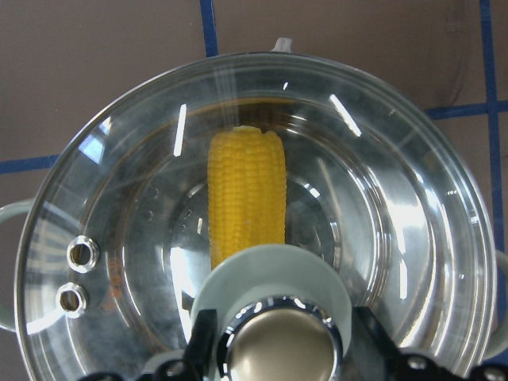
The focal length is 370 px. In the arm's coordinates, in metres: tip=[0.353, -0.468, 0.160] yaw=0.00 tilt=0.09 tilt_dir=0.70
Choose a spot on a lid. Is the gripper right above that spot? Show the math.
Lid: at (385, 202)
Going straight down, the gripper lands at: (283, 325)
Offset right in the picture ≈ 0.078 m
Offset up in the picture ≈ 0.047 m
Picture right, in the arm's axes = (cos(yaw), sin(yaw)) = (cos(0.00), sin(0.00)) = (1.000, 0.000)
Picture up, in the arm's axes = (-sin(yaw), cos(yaw)) = (0.000, 1.000)
Move = offset right × picture right + offset up × picture up = 0.078 × (1.000, 0.000) + 0.047 × (0.000, 1.000) = (0.078, 0.047) m
Target = tip + move = (0.353, -0.468) + (0.078, 0.047) = (0.431, -0.421) m
Length of the move = √(0.078² + 0.047²) = 0.091 m
Lined up (within 0.02 m)? 0.091 ≥ 0.02, so no
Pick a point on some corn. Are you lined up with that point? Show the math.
Corn: at (246, 158)
Going straight down, the gripper lands at: (283, 325)
Offset right in the picture ≈ -0.013 m
Offset up in the picture ≈ 0.076 m
Picture right, in the arm's axes = (cos(yaw), sin(yaw)) = (cos(0.00), sin(0.00)) = (1.000, 0.000)
Picture up, in the arm's axes = (-sin(yaw), cos(yaw)) = (0.000, 1.000)
Move = offset right × picture right + offset up × picture up = -0.013 × (1.000, 0.000) + 0.076 × (0.000, 1.000) = (-0.013, 0.076) m
Target = tip + move = (0.353, -0.468) + (-0.013, 0.076) = (0.340, -0.392) m
Length of the move = √((-0.013)² + 0.076²) = 0.077 m
Lined up (within 0.02 m)? 0.077 ≥ 0.02, so no
